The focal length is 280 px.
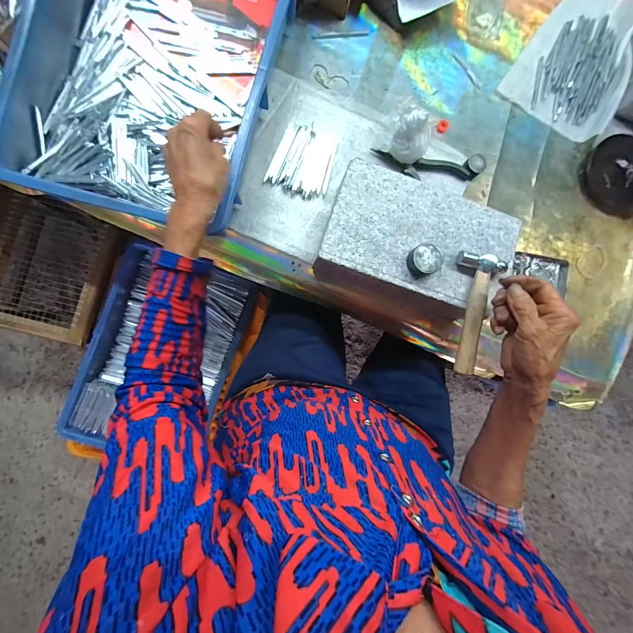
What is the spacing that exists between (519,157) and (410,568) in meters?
0.59

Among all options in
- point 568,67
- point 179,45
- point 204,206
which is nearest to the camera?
point 204,206

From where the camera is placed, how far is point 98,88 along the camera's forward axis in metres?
0.39

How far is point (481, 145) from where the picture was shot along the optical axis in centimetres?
46.8

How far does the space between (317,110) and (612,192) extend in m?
0.52

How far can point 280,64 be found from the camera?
446mm

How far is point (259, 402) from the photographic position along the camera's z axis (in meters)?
0.42

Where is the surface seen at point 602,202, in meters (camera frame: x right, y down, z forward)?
(0.491, -0.196, 0.485)

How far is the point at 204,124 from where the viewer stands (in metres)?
0.29

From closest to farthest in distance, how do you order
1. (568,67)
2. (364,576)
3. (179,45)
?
(364,576) < (179,45) < (568,67)

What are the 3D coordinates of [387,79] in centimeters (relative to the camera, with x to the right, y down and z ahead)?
(11.6, -38.7, 46.2)

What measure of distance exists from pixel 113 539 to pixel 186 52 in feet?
1.91

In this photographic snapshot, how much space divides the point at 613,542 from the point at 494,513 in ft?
4.10

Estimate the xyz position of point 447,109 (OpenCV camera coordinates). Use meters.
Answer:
(0.219, -0.345, 0.472)

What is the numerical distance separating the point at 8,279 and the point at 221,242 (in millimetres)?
564

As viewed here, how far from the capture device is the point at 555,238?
0.47m

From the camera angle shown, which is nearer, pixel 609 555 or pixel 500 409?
pixel 500 409

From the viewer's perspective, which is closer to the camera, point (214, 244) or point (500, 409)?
point (500, 409)

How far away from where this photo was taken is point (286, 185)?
16.82 inches

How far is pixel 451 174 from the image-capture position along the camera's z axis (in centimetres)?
45.6

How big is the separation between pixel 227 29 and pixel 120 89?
0.18 metres

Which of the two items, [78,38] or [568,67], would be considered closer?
[78,38]

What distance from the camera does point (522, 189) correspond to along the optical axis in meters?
0.47
